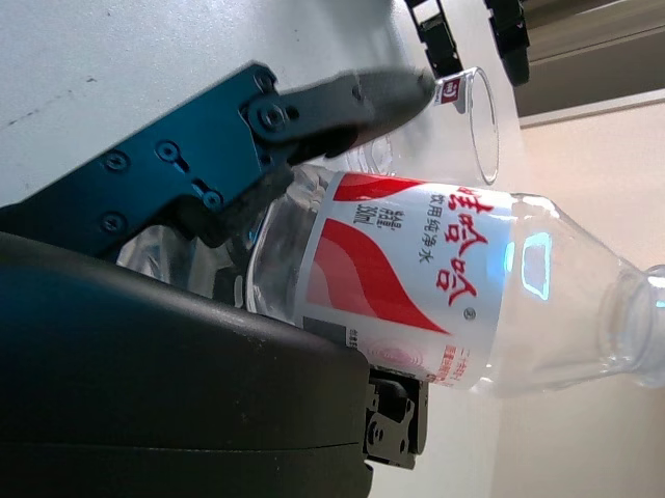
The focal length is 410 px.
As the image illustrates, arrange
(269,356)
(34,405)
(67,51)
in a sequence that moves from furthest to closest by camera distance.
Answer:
1. (67,51)
2. (269,356)
3. (34,405)

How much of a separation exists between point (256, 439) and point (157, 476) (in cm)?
1.6

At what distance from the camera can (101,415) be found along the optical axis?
0.159 ft

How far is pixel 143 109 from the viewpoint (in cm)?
14.4

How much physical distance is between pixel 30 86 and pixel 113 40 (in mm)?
33

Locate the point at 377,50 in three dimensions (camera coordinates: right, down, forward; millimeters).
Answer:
(26, -141, 285)

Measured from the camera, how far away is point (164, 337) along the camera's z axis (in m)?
0.054

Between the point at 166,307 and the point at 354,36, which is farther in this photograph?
the point at 354,36

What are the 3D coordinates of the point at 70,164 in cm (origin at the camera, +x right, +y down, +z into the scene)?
(-8.3, -2.6, 12.4)

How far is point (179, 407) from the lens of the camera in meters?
0.056

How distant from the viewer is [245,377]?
2.51 inches

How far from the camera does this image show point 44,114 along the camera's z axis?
0.118 meters

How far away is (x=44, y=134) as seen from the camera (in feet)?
0.387

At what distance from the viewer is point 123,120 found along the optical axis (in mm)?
138

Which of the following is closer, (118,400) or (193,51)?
(118,400)

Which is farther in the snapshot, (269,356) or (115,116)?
(115,116)

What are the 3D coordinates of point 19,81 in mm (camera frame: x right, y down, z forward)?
(-90, -47, 114)

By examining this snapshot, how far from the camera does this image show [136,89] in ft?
0.465

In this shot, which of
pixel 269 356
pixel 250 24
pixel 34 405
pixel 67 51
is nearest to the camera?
pixel 34 405

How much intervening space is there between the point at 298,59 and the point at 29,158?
5.54 inches

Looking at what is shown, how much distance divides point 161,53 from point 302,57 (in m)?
0.087

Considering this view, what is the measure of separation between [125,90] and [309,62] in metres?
0.111

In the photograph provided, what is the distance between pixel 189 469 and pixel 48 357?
25 millimetres
